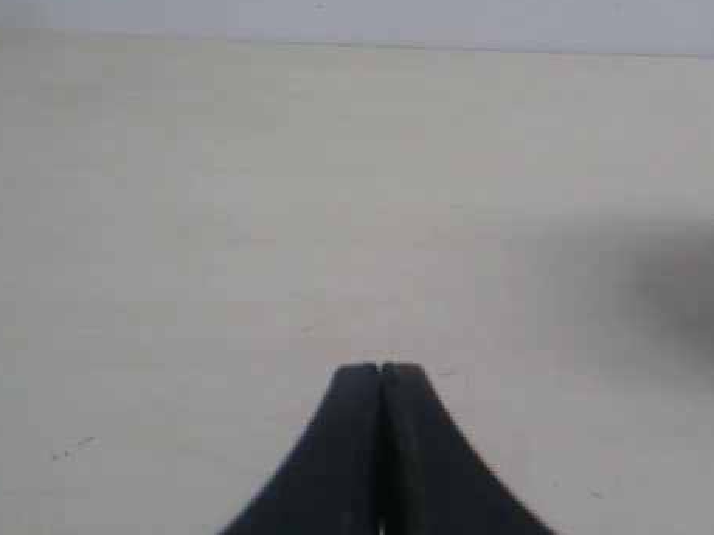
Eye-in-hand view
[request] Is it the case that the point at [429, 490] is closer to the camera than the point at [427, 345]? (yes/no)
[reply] yes
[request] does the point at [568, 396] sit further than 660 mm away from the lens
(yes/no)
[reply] no
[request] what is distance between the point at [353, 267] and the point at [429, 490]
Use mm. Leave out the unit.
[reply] 341
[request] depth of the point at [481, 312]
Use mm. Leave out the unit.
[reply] 396
